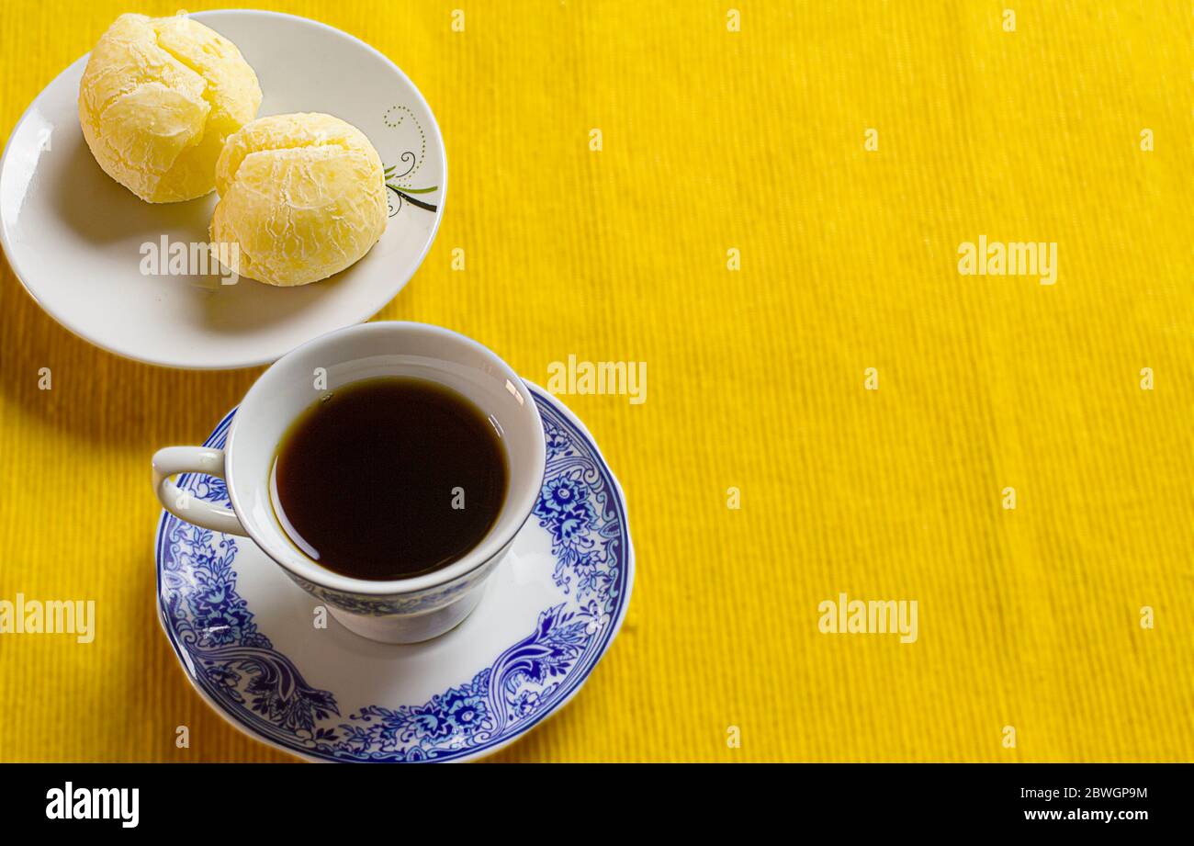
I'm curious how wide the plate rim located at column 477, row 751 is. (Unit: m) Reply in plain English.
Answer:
Somewhere near 0.137 metres.
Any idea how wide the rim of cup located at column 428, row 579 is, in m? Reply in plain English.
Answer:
About 0.084 metres, judging by the image.
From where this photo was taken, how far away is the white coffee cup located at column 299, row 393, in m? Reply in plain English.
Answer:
It's roughly 0.438 metres from the lens.
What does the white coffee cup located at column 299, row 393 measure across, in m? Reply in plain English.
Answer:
Best guess: 0.085 metres.
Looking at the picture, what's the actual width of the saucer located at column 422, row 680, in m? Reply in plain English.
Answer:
Somewhere near 0.133 metres.
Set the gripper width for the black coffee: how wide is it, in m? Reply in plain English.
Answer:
Around 0.066 metres across.
